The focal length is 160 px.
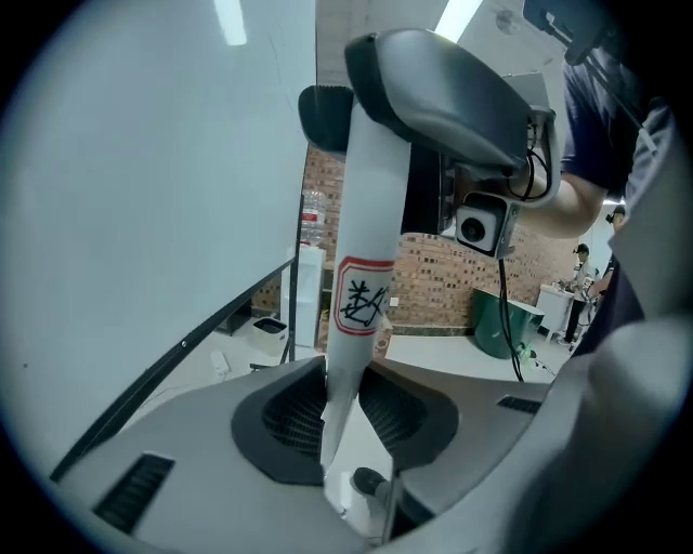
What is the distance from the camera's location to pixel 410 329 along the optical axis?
1.68 m

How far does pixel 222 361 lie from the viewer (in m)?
0.93

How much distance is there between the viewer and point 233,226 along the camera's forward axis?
197mm

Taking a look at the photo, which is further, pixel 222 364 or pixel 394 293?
pixel 394 293

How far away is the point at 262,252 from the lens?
32.4cm

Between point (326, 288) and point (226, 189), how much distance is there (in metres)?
1.14

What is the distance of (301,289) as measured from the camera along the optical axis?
1229 millimetres

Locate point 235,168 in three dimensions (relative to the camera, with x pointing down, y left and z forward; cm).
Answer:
(-13.2, 13.7, 17.2)

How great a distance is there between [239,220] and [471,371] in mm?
1837

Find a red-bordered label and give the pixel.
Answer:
(362, 298)

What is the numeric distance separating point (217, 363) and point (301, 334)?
68.4 centimetres

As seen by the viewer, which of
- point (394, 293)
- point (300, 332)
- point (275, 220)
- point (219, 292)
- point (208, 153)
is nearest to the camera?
point (208, 153)

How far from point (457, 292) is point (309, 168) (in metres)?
2.06

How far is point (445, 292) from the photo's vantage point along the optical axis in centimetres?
162.2

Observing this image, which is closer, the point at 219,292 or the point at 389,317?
the point at 219,292

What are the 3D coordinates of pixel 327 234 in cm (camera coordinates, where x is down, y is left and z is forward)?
(-33.1, 12.0, 152.5)

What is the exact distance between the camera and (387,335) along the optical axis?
49.49 inches

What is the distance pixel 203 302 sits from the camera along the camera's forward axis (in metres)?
0.14
